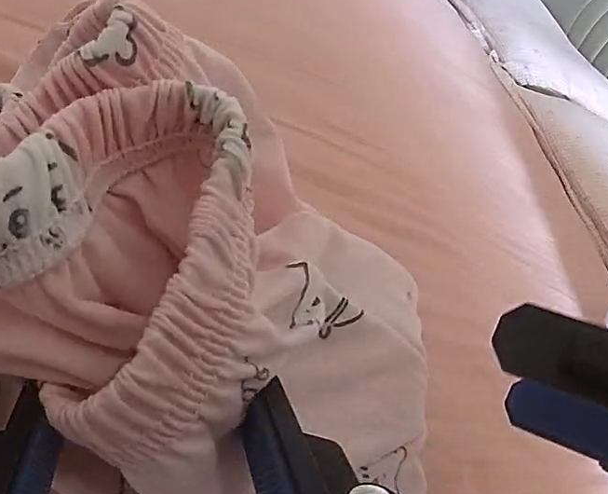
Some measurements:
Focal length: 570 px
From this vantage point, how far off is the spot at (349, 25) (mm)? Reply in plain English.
Maybe 481 mm.
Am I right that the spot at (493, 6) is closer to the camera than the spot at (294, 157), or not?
Nope.
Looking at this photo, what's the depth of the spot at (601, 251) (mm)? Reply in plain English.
Estimated at 625 mm.
